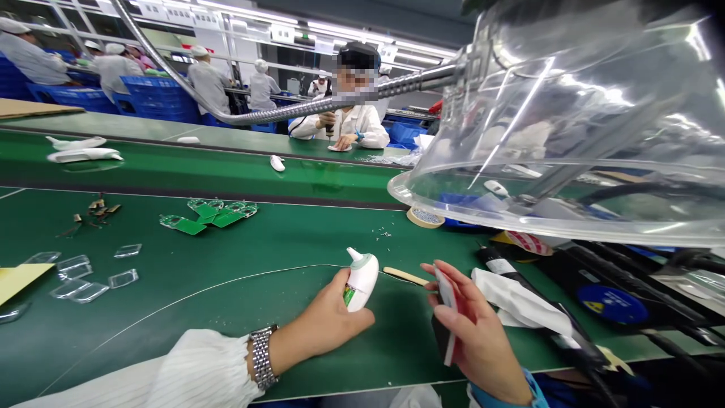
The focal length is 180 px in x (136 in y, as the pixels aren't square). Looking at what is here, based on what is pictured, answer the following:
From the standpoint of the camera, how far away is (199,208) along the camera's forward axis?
353mm

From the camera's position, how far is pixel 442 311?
0.523ft

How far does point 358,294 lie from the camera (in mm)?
211

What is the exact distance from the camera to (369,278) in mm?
220

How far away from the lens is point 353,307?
0.203m

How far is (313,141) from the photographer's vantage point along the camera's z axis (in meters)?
0.972

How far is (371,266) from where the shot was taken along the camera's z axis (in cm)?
22.8

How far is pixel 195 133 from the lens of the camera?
2.608ft
